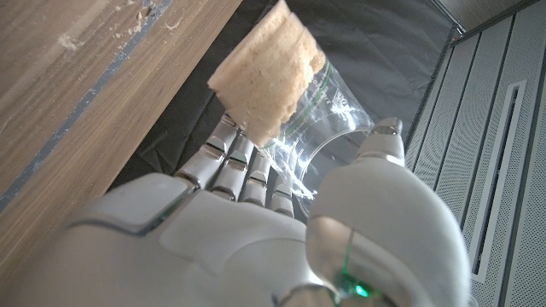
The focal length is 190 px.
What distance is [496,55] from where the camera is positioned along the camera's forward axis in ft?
4.830

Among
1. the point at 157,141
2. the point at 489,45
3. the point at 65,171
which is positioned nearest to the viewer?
the point at 65,171

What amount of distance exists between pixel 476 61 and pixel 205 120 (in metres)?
2.219

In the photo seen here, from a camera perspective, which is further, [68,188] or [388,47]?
[388,47]

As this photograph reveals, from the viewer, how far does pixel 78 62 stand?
0.236 m

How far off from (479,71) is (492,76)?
5.38 inches

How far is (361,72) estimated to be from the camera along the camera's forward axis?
773mm

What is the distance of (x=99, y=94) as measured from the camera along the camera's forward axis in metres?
0.296

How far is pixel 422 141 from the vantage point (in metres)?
1.572

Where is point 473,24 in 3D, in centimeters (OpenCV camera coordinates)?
(176.0, -112.3, 169.5)

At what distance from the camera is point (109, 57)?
0.275 m

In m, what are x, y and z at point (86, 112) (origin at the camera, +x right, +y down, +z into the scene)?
(-0.291, -0.068, 0.291)

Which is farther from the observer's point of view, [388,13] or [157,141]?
[388,13]

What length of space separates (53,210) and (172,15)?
394 mm

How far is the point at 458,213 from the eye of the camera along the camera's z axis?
1.136 m

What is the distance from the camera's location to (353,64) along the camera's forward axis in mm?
764

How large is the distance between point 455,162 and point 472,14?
1314mm
